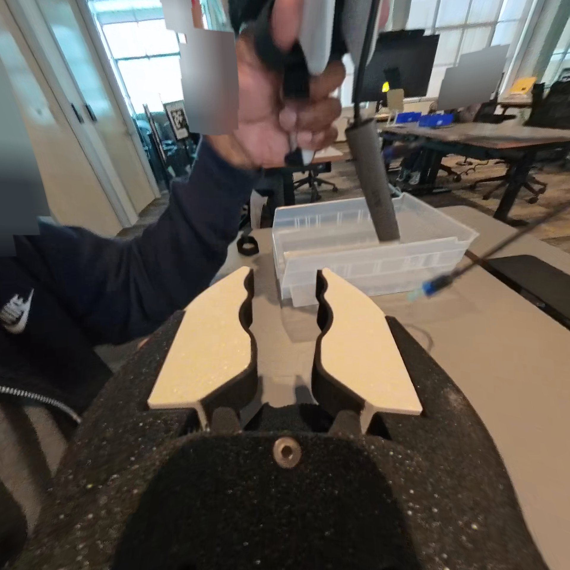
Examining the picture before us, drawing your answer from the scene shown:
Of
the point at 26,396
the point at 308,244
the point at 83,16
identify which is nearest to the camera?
the point at 26,396

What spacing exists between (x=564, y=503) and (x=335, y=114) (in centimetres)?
37.0

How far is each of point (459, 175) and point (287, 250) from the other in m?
3.80

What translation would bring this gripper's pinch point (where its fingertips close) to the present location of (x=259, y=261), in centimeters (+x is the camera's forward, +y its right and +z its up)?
(39.2, -5.9, 4.5)

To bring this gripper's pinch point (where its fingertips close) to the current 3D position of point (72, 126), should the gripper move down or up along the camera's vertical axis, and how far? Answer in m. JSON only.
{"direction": "up", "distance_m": 1.520}

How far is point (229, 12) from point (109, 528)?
0.28 meters

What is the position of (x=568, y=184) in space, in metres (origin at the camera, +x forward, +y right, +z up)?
(2.827, 3.346, 1.184)

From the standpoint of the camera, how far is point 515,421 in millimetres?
242

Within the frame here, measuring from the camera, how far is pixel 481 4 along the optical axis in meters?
4.66

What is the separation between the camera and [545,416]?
24.3 cm

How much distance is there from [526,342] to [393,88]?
12.153ft

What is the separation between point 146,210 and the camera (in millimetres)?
3434

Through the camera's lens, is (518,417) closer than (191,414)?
No

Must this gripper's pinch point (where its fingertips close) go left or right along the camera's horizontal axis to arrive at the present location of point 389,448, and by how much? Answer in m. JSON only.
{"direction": "right", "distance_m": 0.022}

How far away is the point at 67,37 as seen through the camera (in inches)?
94.00

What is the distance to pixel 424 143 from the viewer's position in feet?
8.15

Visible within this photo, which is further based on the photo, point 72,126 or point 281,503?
point 72,126

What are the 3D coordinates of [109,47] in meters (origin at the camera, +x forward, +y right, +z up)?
(3.635, -2.669, 3.603)

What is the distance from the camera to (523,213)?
91.30 inches

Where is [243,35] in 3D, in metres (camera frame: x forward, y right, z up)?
(0.174, -0.030, 0.181)

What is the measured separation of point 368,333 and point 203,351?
57 mm

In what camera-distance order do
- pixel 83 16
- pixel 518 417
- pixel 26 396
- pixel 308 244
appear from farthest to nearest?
pixel 83 16
pixel 308 244
pixel 518 417
pixel 26 396

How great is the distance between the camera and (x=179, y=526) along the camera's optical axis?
0.132 ft

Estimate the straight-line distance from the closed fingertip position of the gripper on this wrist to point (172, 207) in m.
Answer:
0.22

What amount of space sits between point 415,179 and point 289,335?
360.3 centimetres

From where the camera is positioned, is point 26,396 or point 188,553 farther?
point 26,396

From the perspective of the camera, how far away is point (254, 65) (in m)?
0.18
